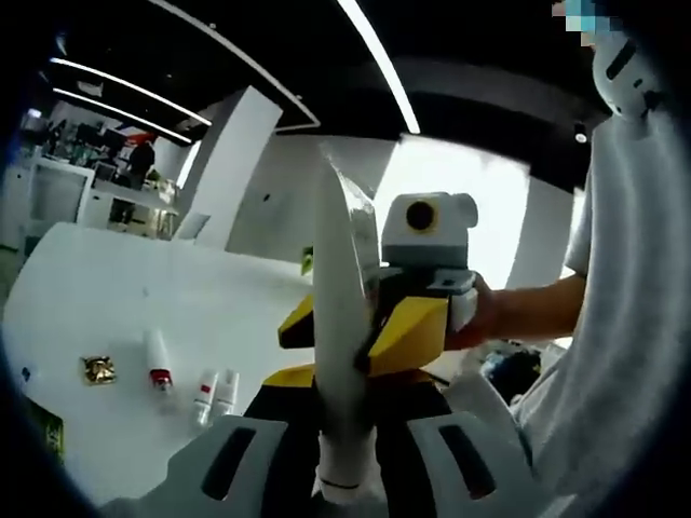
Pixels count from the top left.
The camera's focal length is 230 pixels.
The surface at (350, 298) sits 0.3 ft from the camera.
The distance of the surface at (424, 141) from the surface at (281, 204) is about 7.2 ft.
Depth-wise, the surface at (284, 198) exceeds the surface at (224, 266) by 7.5 ft.
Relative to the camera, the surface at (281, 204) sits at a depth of 10.6 ft.
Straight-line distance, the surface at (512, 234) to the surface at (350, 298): 8.7 ft.
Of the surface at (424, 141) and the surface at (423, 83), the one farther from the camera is the surface at (424, 141).
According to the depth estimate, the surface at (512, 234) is 6.7 ft from the camera.
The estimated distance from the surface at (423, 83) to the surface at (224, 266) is 8.2 ft.
